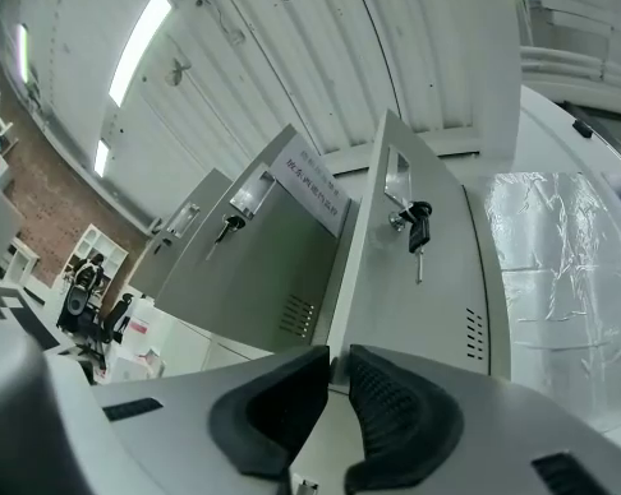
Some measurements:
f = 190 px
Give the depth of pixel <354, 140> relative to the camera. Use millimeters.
1421

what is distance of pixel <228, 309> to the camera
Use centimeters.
25.0

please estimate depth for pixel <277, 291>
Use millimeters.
312

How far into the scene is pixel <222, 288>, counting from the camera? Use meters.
0.251

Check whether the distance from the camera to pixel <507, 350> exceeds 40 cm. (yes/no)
no

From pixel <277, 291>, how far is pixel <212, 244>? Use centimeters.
12.4

